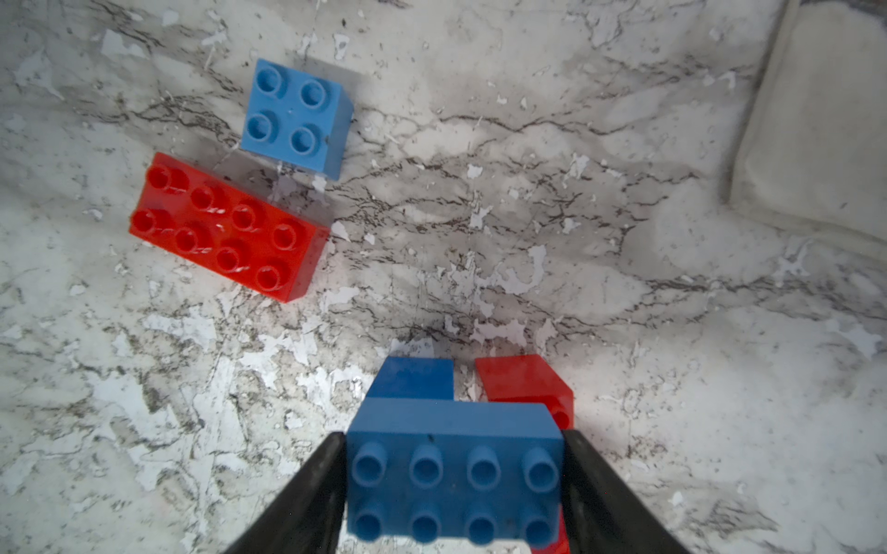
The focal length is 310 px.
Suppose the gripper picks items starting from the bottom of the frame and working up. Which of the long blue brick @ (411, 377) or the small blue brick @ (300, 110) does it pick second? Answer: The small blue brick
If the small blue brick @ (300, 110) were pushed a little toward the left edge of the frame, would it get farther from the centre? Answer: Yes
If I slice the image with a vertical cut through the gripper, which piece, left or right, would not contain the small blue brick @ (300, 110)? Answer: Right
